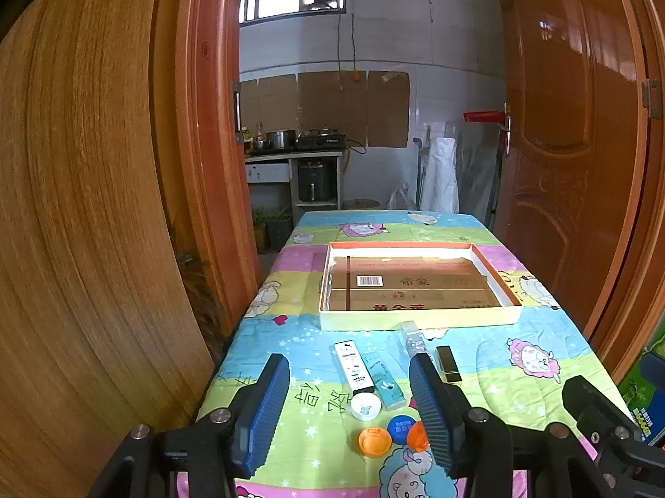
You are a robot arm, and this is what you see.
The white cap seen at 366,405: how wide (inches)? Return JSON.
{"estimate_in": 1.3}
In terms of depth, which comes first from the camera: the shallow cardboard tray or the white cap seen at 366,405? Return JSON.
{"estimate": "white cap"}
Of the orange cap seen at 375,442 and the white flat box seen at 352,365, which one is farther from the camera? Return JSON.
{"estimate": "white flat box"}
